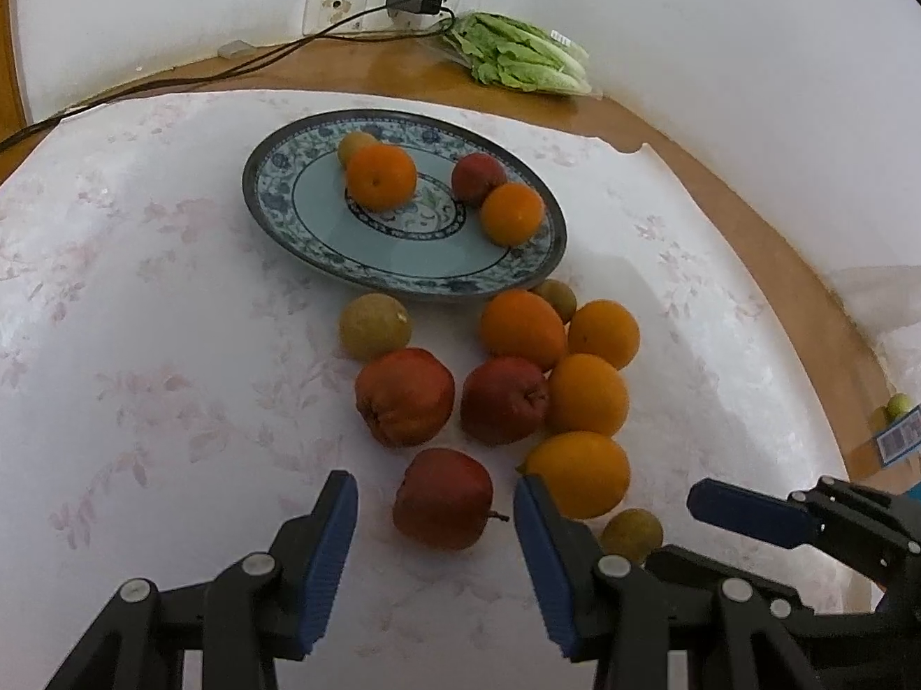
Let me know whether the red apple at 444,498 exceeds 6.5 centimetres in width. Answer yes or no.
No
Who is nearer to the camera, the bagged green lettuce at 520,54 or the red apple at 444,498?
The red apple
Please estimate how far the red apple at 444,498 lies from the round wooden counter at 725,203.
58.7 centimetres
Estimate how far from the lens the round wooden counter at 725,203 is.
45.4 centimetres
